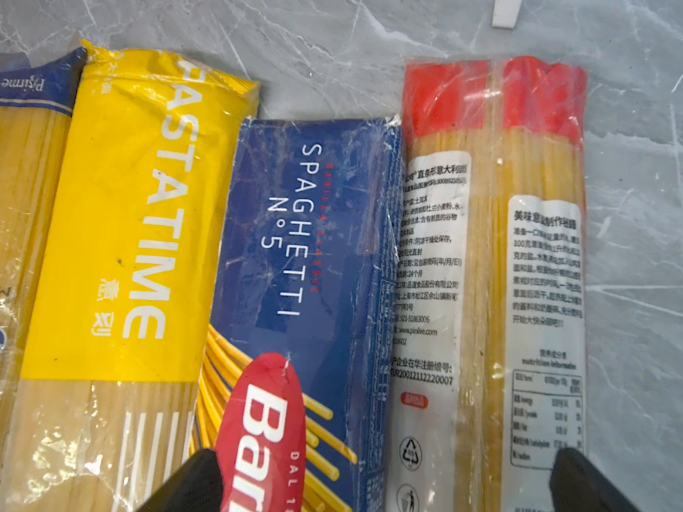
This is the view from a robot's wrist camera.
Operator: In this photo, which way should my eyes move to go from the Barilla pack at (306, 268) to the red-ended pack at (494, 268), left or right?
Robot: right
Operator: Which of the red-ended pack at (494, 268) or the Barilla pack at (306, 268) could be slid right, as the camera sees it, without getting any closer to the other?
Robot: the red-ended pack
